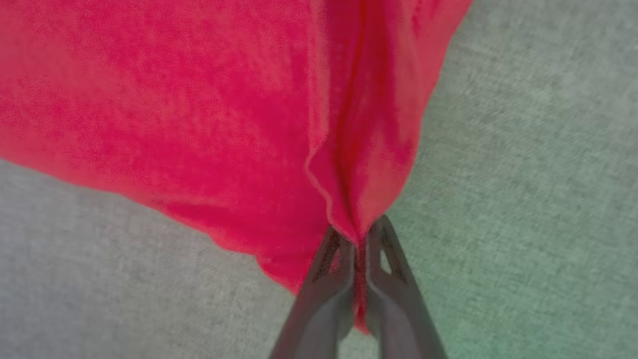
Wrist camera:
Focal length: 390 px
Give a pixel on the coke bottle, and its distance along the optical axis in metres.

coke bottle not visible

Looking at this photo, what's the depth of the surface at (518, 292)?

0.103 m

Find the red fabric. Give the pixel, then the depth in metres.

(89, 29), 0.108 m

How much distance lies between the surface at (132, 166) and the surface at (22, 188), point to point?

0.045 m

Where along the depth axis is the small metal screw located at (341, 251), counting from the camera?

small metal screw not found

